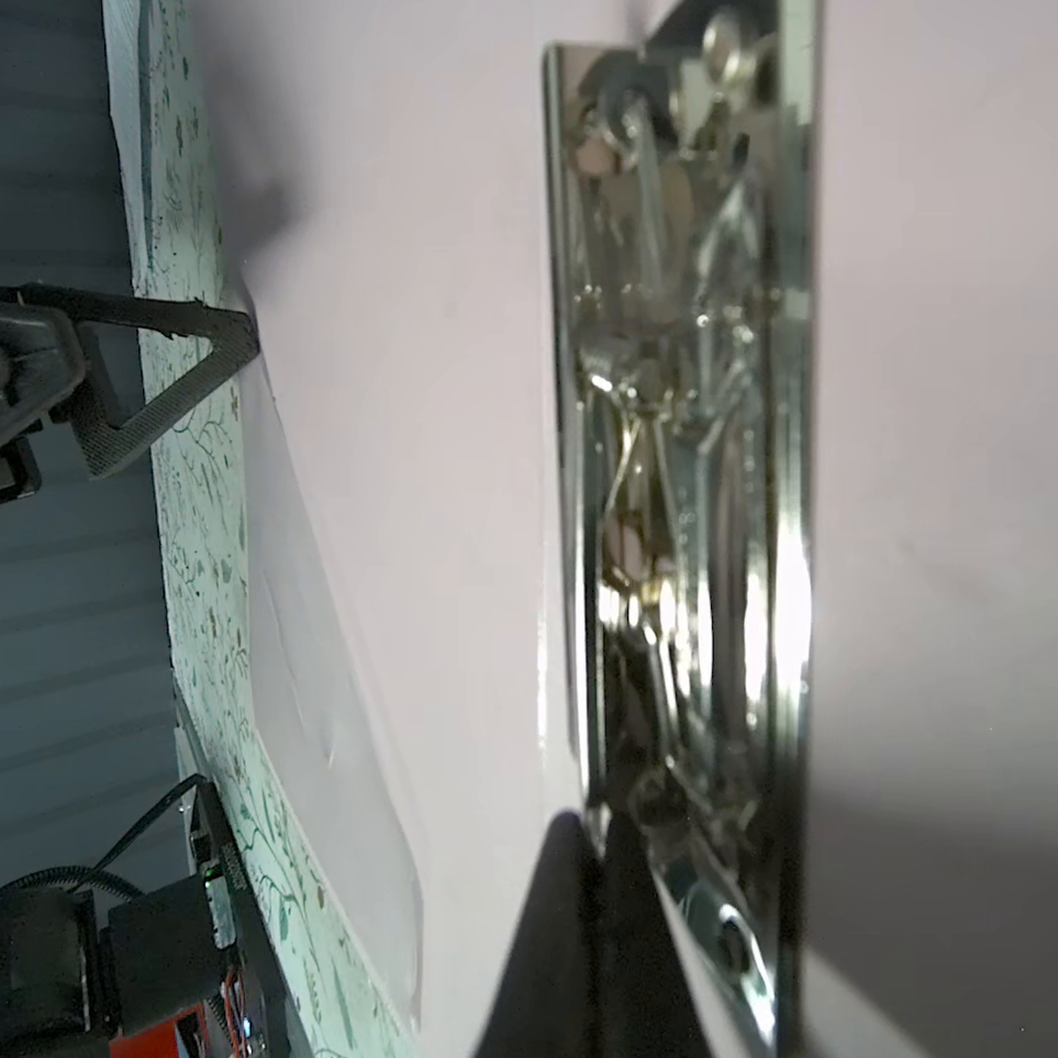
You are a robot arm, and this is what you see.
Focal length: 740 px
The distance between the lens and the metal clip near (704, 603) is 8.4 centimeters.
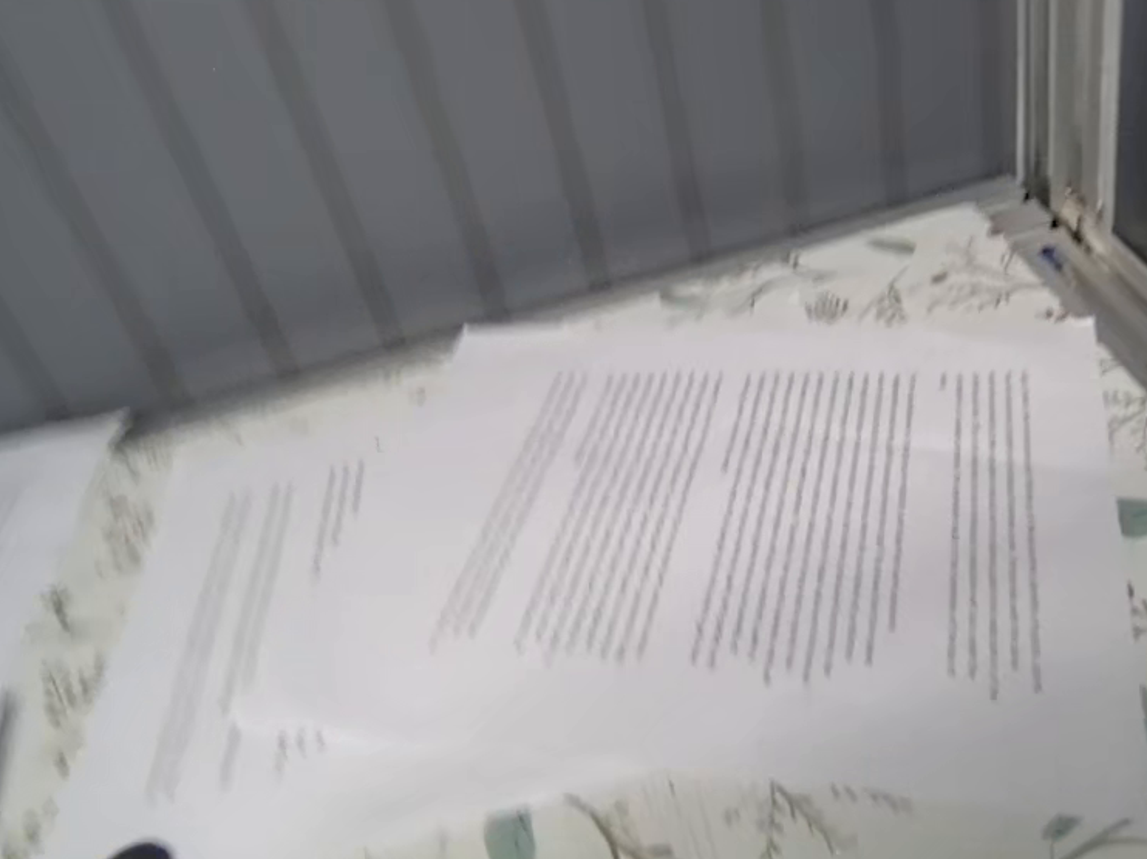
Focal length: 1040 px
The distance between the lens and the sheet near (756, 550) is 37.7 centimeters.
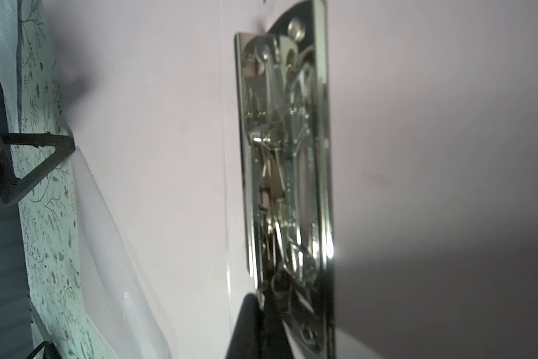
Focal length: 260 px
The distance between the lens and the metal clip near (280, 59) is 8.0 centimeters.
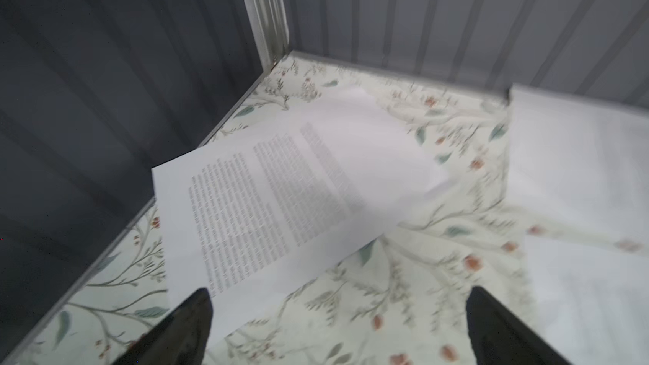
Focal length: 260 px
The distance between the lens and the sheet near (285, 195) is 28.1 centimeters.
